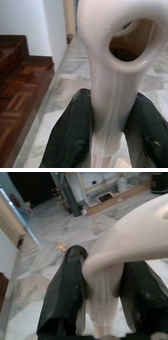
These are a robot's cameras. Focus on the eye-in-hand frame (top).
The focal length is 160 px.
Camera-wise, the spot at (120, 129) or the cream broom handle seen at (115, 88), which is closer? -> cream broom handle seen at (115, 88)
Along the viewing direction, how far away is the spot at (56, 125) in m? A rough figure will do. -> 0.09
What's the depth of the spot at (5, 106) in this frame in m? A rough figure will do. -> 0.91
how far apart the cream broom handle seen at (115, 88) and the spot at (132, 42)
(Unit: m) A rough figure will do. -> 0.02
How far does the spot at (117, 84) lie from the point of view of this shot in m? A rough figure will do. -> 0.06
